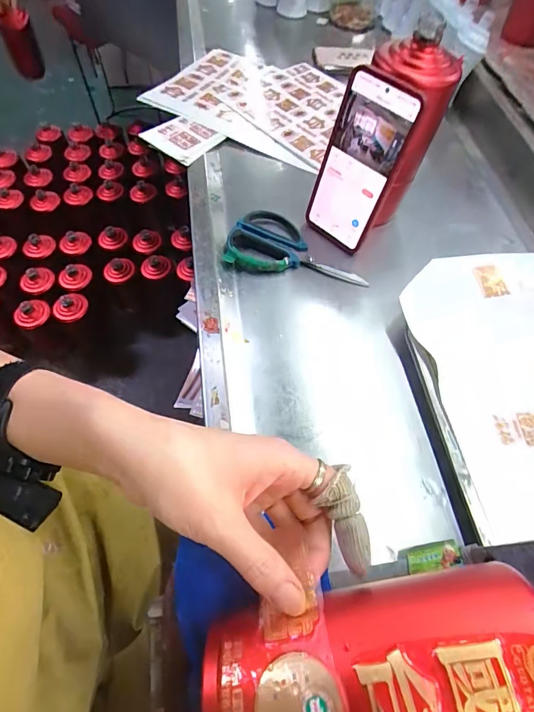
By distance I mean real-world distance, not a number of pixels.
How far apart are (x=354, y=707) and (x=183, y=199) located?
3.843 feet

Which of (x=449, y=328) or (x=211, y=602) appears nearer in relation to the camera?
(x=211, y=602)

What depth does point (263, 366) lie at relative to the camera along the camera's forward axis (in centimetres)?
38.9

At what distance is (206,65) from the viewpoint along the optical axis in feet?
2.163

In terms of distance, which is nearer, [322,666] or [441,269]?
[322,666]

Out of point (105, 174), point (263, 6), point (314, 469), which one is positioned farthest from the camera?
point (105, 174)

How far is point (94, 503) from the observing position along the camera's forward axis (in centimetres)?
41.1

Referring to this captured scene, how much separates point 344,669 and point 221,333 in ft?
0.956

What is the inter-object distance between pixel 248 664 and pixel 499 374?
1.109 feet

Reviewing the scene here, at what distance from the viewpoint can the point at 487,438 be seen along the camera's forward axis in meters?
0.363

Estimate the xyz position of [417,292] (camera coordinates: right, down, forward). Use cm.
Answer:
(15.7, -6.6, 41.2)

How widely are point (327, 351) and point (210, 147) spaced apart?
0.354 meters

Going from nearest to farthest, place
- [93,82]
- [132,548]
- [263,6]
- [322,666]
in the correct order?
1. [322,666]
2. [132,548]
3. [263,6]
4. [93,82]

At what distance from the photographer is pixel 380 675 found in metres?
0.173

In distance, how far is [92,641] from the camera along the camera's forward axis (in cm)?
29.8

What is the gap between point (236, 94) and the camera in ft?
2.084

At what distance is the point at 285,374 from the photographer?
0.386m

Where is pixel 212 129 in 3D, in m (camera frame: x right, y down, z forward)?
(-0.078, -0.326, 0.569)

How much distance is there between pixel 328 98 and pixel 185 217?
60.4cm

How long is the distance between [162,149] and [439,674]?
0.588 metres

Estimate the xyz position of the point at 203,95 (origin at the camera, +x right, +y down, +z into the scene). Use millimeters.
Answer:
(-99, -405, 617)

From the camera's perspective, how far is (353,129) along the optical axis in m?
0.402

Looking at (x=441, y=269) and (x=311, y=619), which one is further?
(x=441, y=269)
